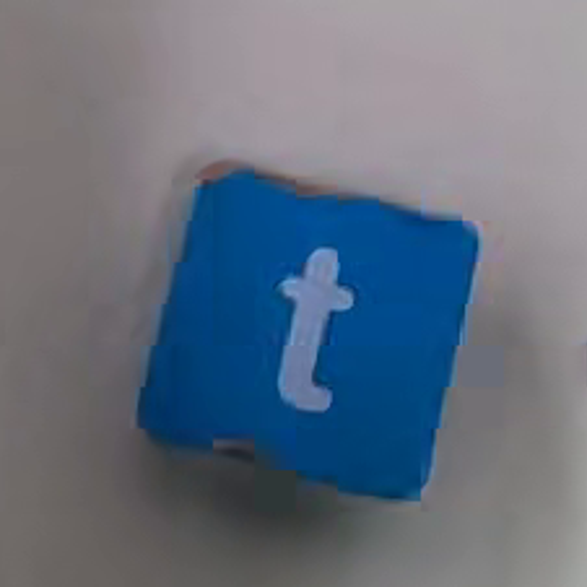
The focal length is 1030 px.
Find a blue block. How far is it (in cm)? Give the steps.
Position in the image: (312, 318)
Endpoints: (166, 299), (452, 366)
Span in the image = sqrt((452 - 166)**2 + (366 - 299)**2) = 294 px
True span ~ 3.0 cm
Distance = focal length * true span / span in the image = 1030 * 3.0 / 294 = 10.5 cm
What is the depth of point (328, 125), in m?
0.119
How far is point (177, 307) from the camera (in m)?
0.106
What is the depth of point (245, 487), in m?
0.109
